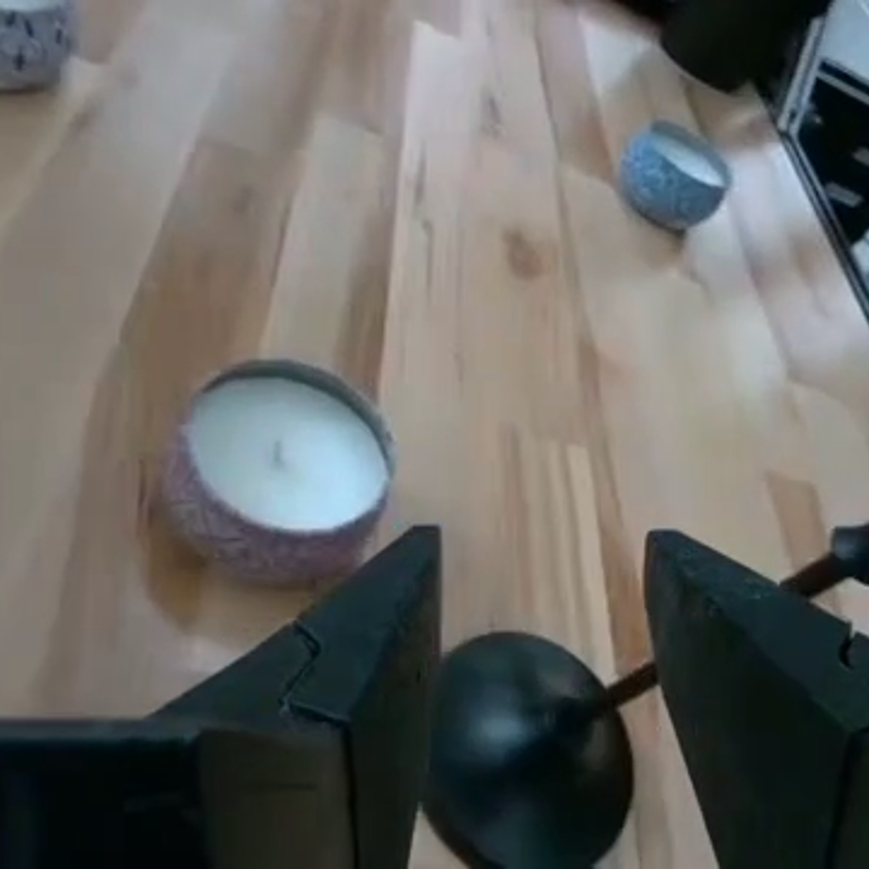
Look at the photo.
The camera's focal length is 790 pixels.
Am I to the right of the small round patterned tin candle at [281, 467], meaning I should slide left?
Yes
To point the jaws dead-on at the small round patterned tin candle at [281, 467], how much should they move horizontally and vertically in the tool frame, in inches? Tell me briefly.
Move the gripper 2.5 in left and 1.0 in down.
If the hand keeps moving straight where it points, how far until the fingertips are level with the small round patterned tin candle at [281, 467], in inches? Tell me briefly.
4.1 in in the pointing direction.
